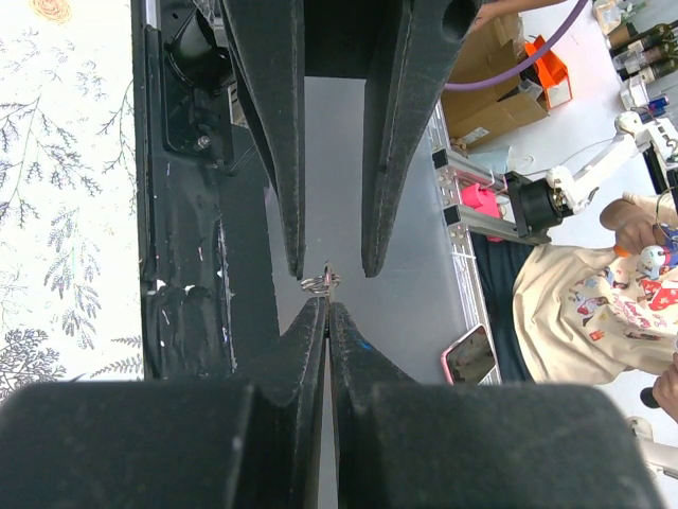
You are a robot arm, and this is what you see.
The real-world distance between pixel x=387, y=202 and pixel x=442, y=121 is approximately 0.767 m.
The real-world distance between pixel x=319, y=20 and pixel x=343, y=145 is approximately 0.441 m.
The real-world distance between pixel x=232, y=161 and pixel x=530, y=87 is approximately 1.733 m.
